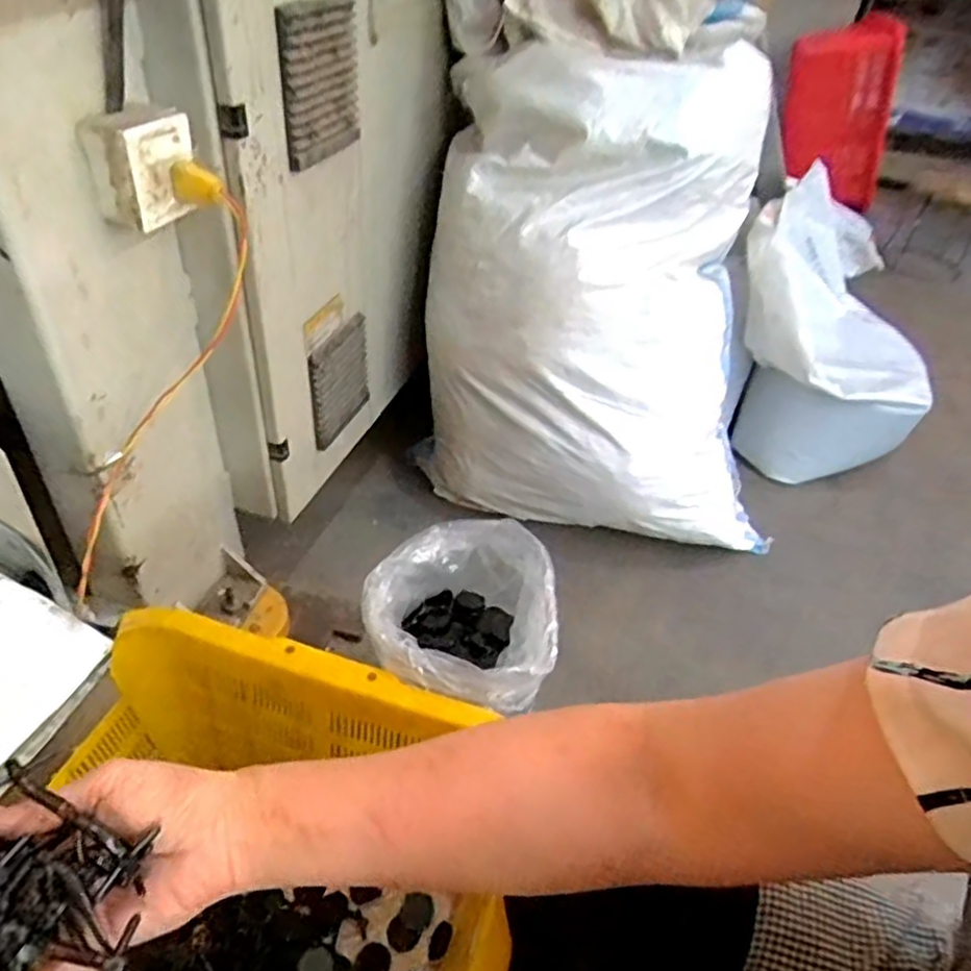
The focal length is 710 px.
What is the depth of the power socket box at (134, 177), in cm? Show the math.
Edge pixels: (137, 103), (137, 232)
True size ≈ 11.5 cm
Apparent size = 232 - 103 = 129 px
Depth = focal length · true size / apparent size = 710 · 11.5 / 129 = 63.3 cm
